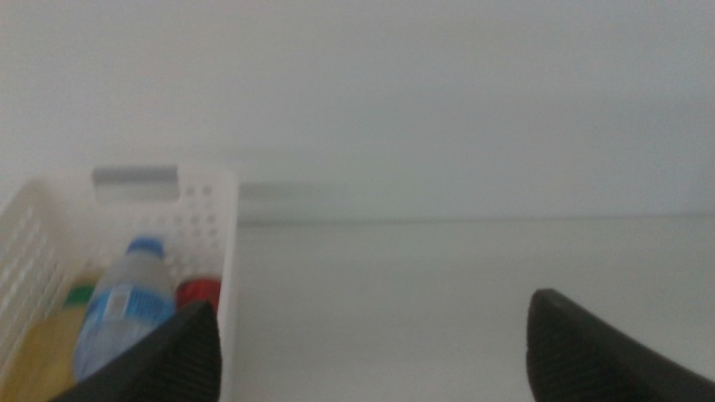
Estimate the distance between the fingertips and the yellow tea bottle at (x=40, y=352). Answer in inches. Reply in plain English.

The gap between the jaw tips and the yellow tea bottle at (x=40, y=352) is about 16.8 in.

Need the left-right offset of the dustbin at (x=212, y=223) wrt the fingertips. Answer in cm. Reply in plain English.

I need to move sideways to line up with the dustbin at (x=212, y=223), and the move is 14.6 cm to the left.

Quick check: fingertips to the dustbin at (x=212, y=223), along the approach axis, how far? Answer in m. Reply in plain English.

Counting only the direction the gripper points, the dustbin at (x=212, y=223) is ahead of the jaw tips by 0.356 m.

